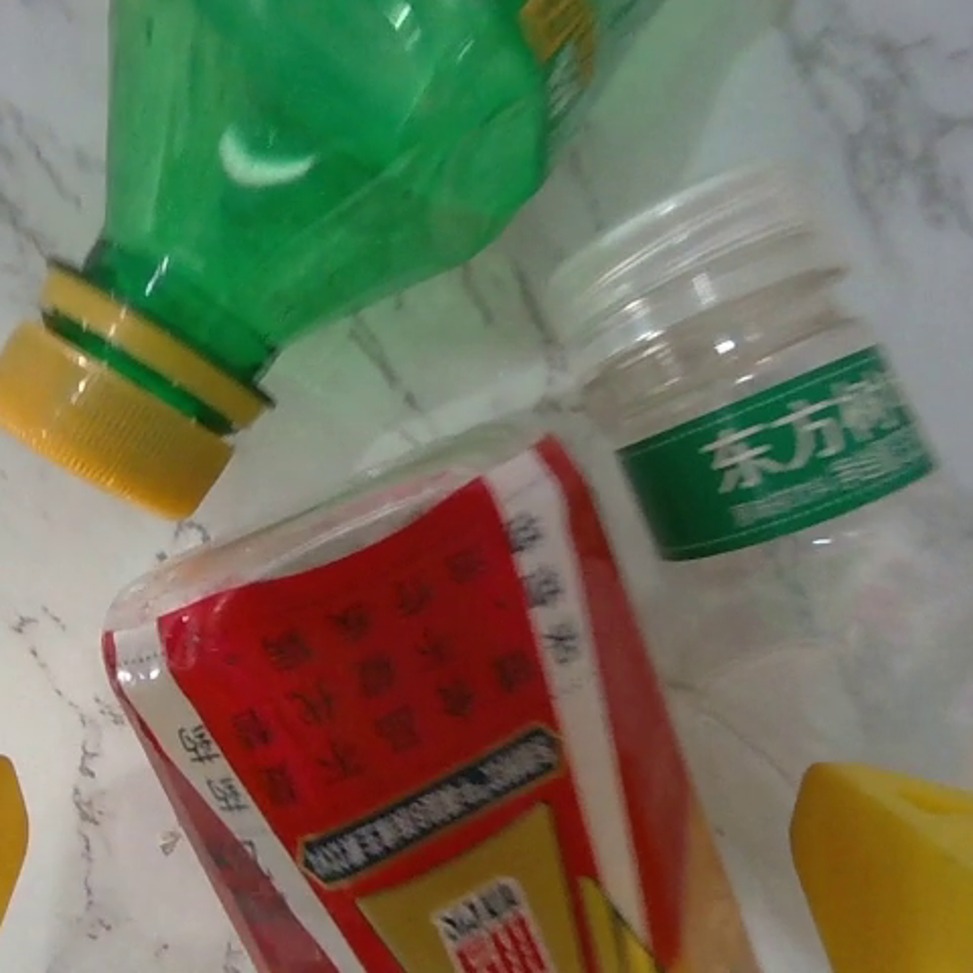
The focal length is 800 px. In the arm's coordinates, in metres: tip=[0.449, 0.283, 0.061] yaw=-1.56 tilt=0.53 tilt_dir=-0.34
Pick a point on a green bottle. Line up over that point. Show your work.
Green bottle: pixel (317, 153)
Going straight down, the gripper lands at: (410, 801)
Error right in the image ≈ -0.012 m
Error up in the image ≈ 0.071 m
Image right, in the arm's axes = (cos(yaw), sin(yaw)) = (cos(-1.56), sin(-1.56)) = (0.011, -1.000)
Image up, in the arm's axes = (-sin(yaw), cos(yaw)) = (1.000, 0.011)
Move = error right × image right + error up × image up = -0.012 × (0.011, -1.000) + 0.071 × (1.000, 0.011) = (0.071, 0.013) m
Target = tip + move = (0.449, 0.283) + (0.071, 0.013) = (0.520, 0.296) m
Distance to move = √(0.071² + 0.013²) = 0.072 m
Already lined up (within 0.02 m)? 0.072 ≥ 0.02, so no
